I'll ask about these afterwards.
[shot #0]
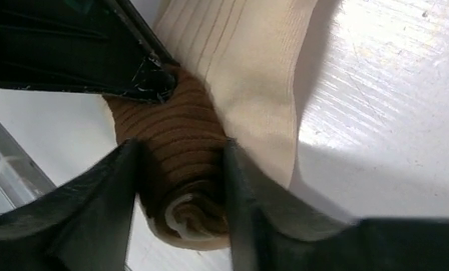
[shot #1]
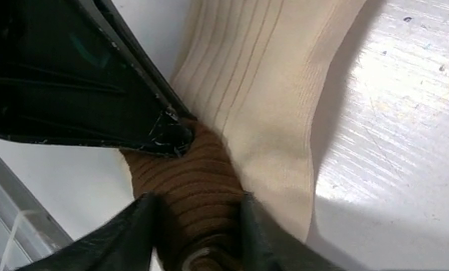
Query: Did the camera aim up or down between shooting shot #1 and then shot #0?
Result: down
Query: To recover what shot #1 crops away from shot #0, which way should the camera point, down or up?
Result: down
